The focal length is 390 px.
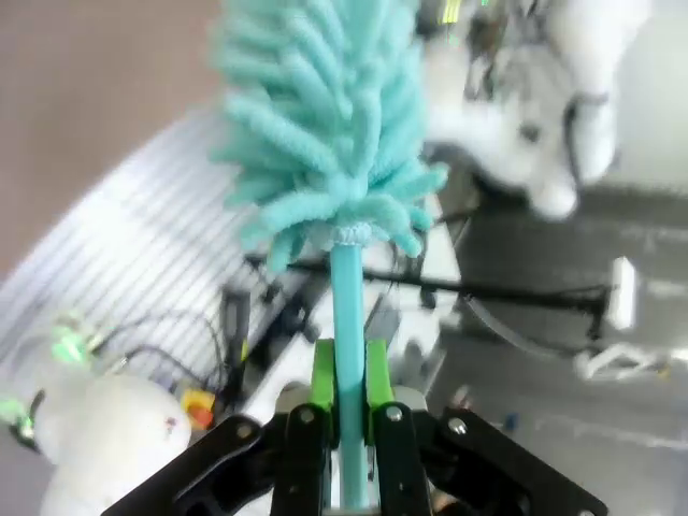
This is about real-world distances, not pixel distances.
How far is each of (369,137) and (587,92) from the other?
560mm

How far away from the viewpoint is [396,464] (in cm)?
8.8

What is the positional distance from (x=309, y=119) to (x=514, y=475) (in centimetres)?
10.6

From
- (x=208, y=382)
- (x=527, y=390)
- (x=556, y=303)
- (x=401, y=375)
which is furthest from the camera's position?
(x=527, y=390)

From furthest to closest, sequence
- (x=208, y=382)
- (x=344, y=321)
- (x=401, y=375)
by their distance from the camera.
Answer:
(x=401, y=375)
(x=208, y=382)
(x=344, y=321)

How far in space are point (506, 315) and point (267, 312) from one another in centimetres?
230.0

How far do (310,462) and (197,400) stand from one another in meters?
0.70

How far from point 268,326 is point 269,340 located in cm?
3.8

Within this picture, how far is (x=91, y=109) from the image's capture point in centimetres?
41.4

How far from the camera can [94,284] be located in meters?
0.57

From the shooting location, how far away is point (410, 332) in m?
1.20

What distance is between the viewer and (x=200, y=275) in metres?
0.74

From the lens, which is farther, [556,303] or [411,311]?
[411,311]

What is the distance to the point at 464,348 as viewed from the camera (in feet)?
9.32

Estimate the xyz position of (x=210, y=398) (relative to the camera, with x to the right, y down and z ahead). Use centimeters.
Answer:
(-27.6, 27.7, 74.1)

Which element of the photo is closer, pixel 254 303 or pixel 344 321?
pixel 344 321

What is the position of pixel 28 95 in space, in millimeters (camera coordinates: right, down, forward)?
(-394, -211, 338)

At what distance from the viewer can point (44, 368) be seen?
41.7 cm

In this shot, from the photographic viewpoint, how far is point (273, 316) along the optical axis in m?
0.88

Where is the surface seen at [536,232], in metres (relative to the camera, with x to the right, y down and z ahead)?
(1.710, -0.275, 3.176)

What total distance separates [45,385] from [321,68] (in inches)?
20.28

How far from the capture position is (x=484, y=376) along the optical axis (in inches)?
102.40

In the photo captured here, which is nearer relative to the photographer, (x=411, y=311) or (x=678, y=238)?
(x=411, y=311)
